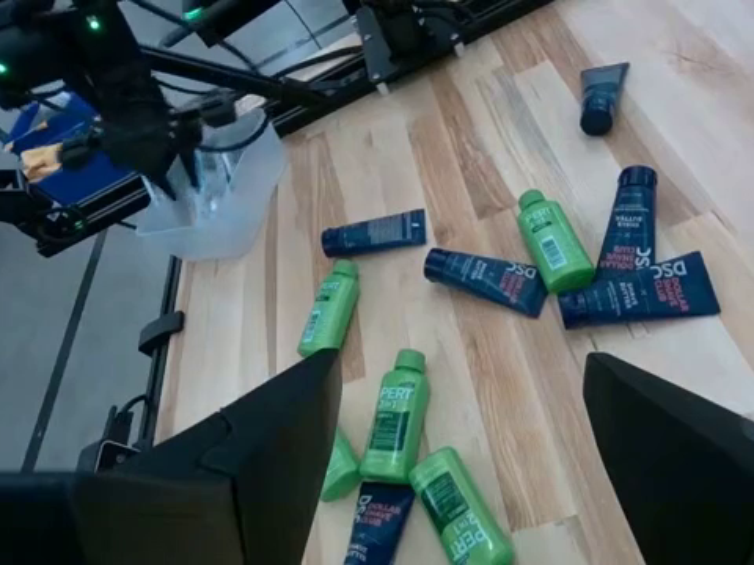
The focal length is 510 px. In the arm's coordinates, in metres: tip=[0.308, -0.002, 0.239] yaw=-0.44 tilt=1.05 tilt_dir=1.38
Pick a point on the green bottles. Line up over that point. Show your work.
Green bottles: pixel (395, 411)
Where the gripper would land: (605, 556)
Offset right in the image ≈ -0.125 m
Offset up in the image ≈ 0.099 m
Image right, in the arm's axes = (cos(yaw), sin(yaw)) = (cos(-0.44), sin(-0.44)) = (0.905, -0.426)
Image up, in the arm's axes = (-sin(yaw), cos(yaw)) = (0.426, 0.905)
Move = offset right * image right + offset up * image up = -0.125 * (0.905, -0.426) + 0.099 * (0.426, 0.905) = (-0.071, 0.143) m
Target = tip + move = (0.308, -0.002) + (-0.071, 0.143) = (0.237, 0.141) m
Length of the move = sqrt((-0.071)^2 + 0.143^2) = 0.160 m
Lined up before moving (within 0.02 m)? 0.160 >= 0.02, so no
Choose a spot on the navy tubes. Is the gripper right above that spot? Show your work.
Navy tubes: pixel (638, 294)
Where the gripper would land: (605, 556)
Offset right in the image ≈ 0.057 m
Offset up in the image ≈ 0.157 m
Image right, in the arm's axes = (cos(yaw), sin(yaw)) = (cos(-0.44), sin(-0.44)) = (0.905, -0.426)
Image up, in the arm's axes = (-sin(yaw), cos(yaw)) = (0.426, 0.905)
Move = offset right * image right + offset up * image up = 0.057 * (0.905, -0.426) + 0.157 * (0.426, 0.905) = (0.118, 0.118) m
Target = tip + move = (0.308, -0.002) + (0.118, 0.118) = (0.426, 0.116) m
Length of the move = sqrt(0.118^2 + 0.118^2) = 0.167 m
Lined up (within 0.02 m)? 0.167 >= 0.02, so no
